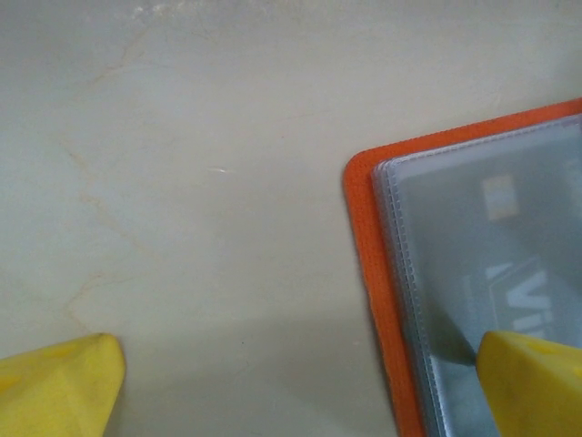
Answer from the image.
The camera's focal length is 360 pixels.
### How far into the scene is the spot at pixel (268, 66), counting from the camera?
Maybe 3.7 in.

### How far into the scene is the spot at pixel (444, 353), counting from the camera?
Maybe 3.9 in.

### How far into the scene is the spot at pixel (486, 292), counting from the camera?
Maybe 3.9 in.

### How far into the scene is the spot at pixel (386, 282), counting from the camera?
Maybe 3.9 in.

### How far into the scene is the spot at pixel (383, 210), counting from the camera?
Maybe 3.7 in.

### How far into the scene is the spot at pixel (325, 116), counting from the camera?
Maybe 3.8 in.

